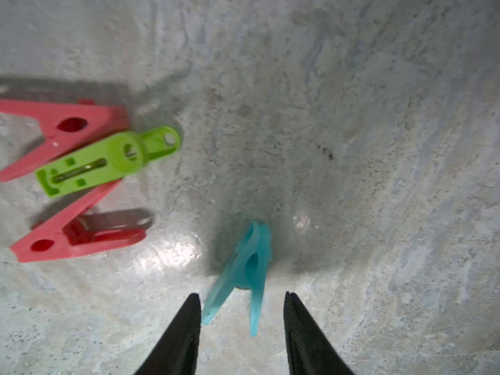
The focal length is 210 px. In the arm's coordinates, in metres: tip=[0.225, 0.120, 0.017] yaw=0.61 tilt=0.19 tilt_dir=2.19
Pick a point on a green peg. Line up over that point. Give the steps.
Green peg: at (105, 162)
Where the gripper would land: (237, 297)
Gap right in the picture ≈ -0.046 m
Gap up in the picture ≈ 0.061 m
Picture right, in the arm's axes = (cos(yaw), sin(yaw)) = (cos(0.61), sin(0.61)) = (0.820, 0.573)
Picture up, in the arm's axes = (-sin(yaw), cos(yaw)) = (-0.573, 0.820)
Move = gap right · picture right + gap up · picture up = -0.046 · (0.820, 0.573) + 0.061 · (-0.573, 0.820) = (-0.073, 0.024) m
Target = tip + move = (0.225, 0.120) + (-0.073, 0.024) = (0.152, 0.144) m
Length of the move = √((-0.073)² + 0.024²) = 0.077 m
Lined up before moving (within 0.02 m)? 0.077 ≥ 0.02, so no
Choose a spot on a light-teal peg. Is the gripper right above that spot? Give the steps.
Light-teal peg: at (252, 257)
Where the gripper would land: (237, 297)
Gap right in the picture ≈ 0.007 m
Gap up in the picture ≈ 0.019 m
Picture right, in the arm's axes = (cos(yaw), sin(yaw)) = (cos(0.61), sin(0.61)) = (0.820, 0.573)
Picture up, in the arm's axes = (-sin(yaw), cos(yaw)) = (-0.573, 0.820)
Move = gap right · picture right + gap up · picture up = 0.007 · (0.820, 0.573) + 0.019 · (-0.573, 0.820) = (-0.005, 0.020) m
Target = tip + move = (0.225, 0.120) + (-0.005, 0.020) = (0.220, 0.140) m
Length of the move = √((-0.005)² + 0.020²) = 0.021 m
Lined up (within 0.02 m)? 0.021 ≥ 0.02, so no
